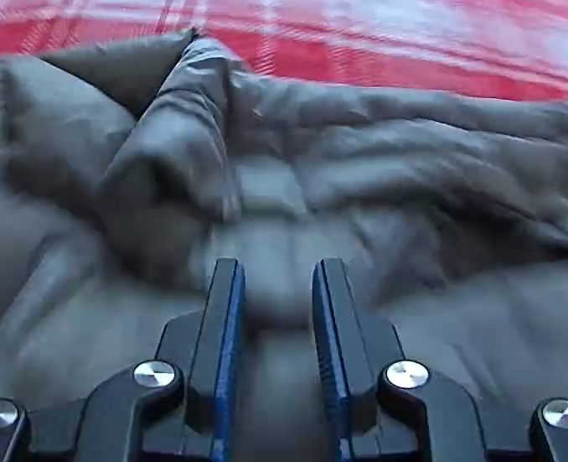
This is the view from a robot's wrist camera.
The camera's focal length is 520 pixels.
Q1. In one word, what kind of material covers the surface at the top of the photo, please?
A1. Cloth

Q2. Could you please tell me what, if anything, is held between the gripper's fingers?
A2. Nothing is held between the gripper's fingers.

Q3. Need to know if the spot at (331, 349) is further from the camera than the spot at (299, 391). True or false?
A3. False.

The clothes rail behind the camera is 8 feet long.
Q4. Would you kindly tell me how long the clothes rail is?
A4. The clothes rail is 8 feet long.

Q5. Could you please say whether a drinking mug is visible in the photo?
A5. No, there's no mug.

Q6. Depth of the grey puffer jacket @ (352, 220) from the viewer? No need to be exact. Say it as you would aloud.
A6. Fifteen centimetres.

Q7. From the viewpoint of this shot, is the spot at (167, 92) under 30 centimetres away? True or false?
A7. True.

